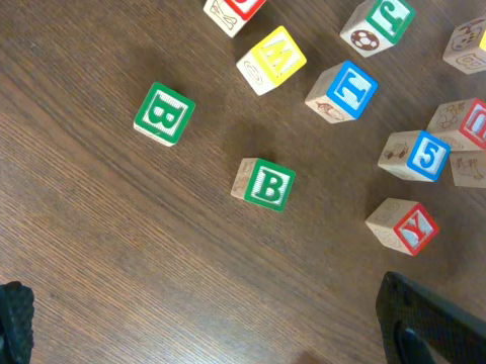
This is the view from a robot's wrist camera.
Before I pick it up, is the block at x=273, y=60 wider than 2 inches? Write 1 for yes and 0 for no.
0

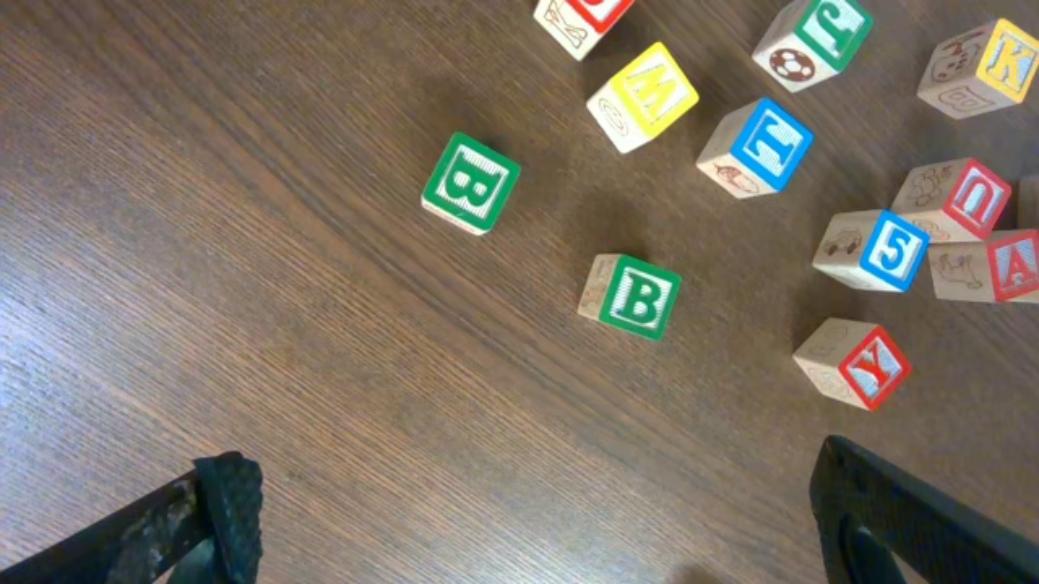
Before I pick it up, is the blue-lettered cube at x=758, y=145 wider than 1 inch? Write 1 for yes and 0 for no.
1

